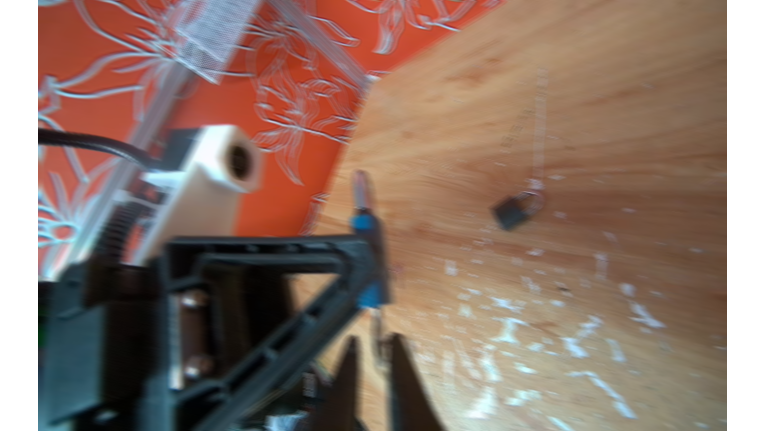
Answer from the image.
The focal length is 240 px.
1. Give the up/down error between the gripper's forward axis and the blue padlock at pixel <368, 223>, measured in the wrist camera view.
Up 1.4 inches.
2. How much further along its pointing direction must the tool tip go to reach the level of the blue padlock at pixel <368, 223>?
1.0 inches.
